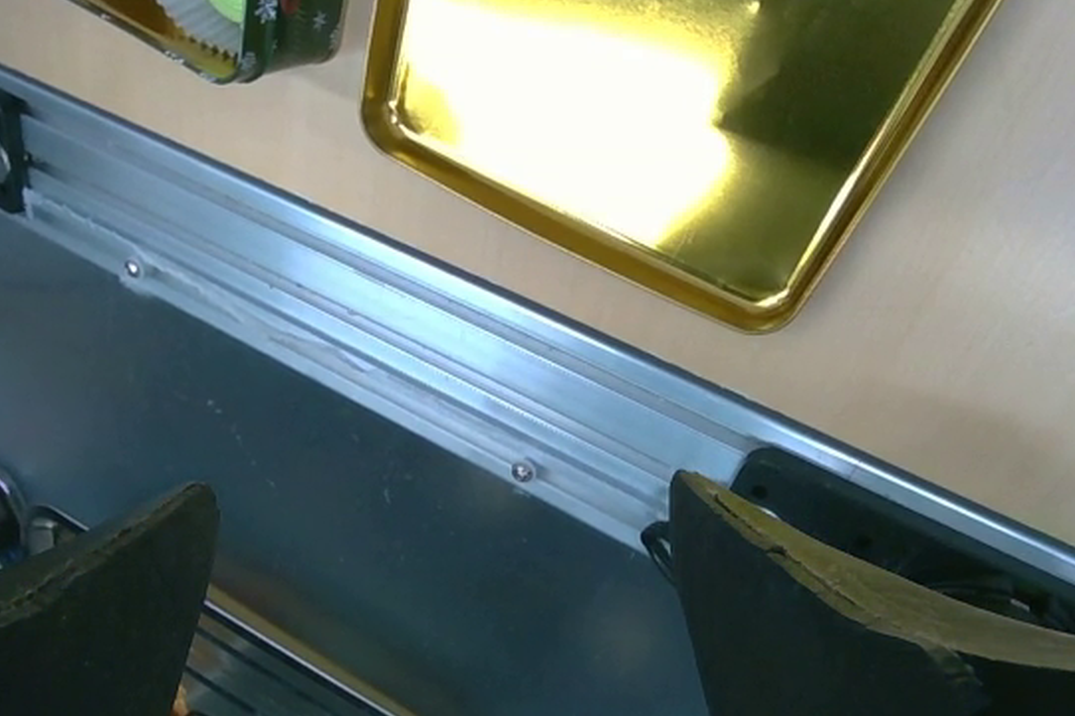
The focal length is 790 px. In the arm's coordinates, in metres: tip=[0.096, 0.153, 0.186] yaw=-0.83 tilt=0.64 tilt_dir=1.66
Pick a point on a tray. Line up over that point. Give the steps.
Tray: at (683, 94)
Where the gripper would land: (693, 246)
Offset right in the picture: about -0.009 m
Offset up in the picture: about 0.050 m
Picture right, in the arm's axes = (cos(yaw), sin(yaw)) = (cos(-0.83), sin(-0.83)) = (0.675, -0.738)
Picture up, in the arm's axes = (-sin(yaw), cos(yaw)) = (0.738, 0.675)
Move = offset right * picture right + offset up * picture up = -0.009 * (0.675, -0.738) + 0.050 * (0.738, 0.675) = (0.031, 0.040) m
Target = tip + move = (0.096, 0.153) + (0.031, 0.040) = (0.127, 0.193) m
Distance to move = sqrt(0.031^2 + 0.040^2) = 0.051 m
Lined up already (within 0.02 m)? 0.051 >= 0.02, so no
